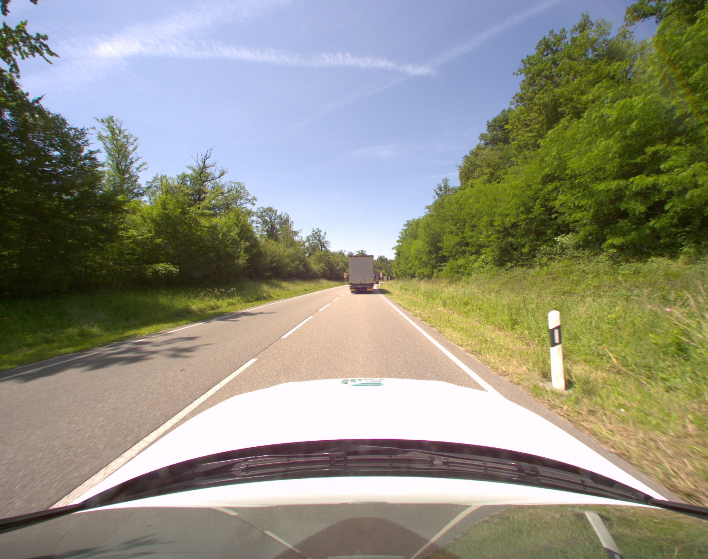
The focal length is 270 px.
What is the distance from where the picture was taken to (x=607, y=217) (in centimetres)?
1100

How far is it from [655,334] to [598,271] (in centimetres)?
715

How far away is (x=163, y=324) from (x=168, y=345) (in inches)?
152

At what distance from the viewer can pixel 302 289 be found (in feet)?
123

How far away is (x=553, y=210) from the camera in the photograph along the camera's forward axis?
13.8m

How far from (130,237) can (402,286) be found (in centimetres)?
2453

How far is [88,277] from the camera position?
14.3 metres

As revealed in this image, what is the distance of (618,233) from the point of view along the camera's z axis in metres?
9.95

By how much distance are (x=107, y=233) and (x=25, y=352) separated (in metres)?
6.91

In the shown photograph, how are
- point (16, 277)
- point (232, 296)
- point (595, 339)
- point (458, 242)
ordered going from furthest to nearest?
point (458, 242) → point (232, 296) → point (16, 277) → point (595, 339)

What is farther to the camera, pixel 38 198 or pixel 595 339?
pixel 38 198

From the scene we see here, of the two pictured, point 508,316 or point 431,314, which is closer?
point 508,316

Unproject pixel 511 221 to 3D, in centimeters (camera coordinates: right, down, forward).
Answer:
(885, -319, 1466)

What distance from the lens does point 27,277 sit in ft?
37.7

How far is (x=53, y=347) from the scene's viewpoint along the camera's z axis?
653cm

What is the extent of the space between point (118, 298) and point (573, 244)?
880 inches

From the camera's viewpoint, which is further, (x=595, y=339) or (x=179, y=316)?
(x=179, y=316)

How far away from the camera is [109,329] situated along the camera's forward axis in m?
9.26

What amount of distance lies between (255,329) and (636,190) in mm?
14836

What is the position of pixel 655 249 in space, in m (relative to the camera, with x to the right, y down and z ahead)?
(10.00, -0.96, 8.61)

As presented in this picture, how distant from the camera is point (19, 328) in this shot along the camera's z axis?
839 cm

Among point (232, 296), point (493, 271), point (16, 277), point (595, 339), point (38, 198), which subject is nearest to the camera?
point (595, 339)

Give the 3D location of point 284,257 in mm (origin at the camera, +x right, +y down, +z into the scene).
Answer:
(-11811, -3589, 45180)
